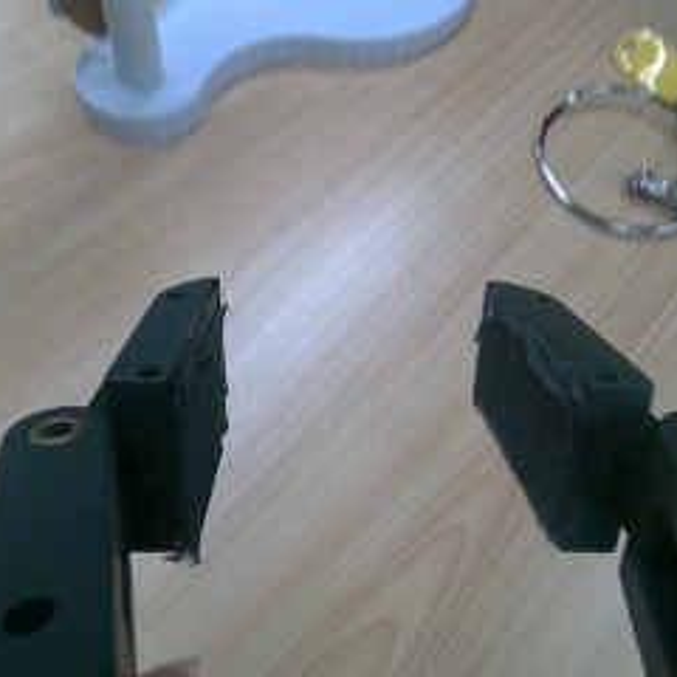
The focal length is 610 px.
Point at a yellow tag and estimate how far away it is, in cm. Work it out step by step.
Pixel: (650, 63)
Edge pixels: (644, 85), (672, 47)
Apparent span = √((672 - 644)² + (85 - 47)²) = 47 px
Actual span ≈ 2.3 cm
Depth = focal length · actual span / apparent span = 610 · 2.3 / 47 = 29.9 cm
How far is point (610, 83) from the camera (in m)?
0.320
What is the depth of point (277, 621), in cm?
19.3
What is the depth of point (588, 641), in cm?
19.9
